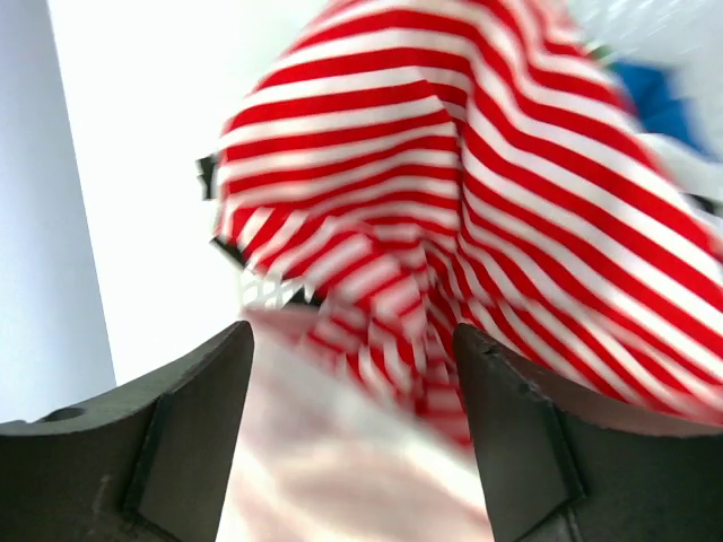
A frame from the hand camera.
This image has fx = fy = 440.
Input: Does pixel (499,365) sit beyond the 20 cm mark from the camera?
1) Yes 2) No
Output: 2
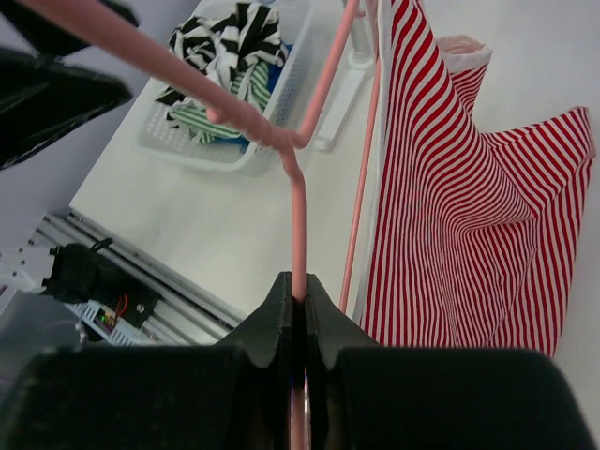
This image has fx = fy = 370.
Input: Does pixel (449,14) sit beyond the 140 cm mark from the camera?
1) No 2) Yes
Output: 1
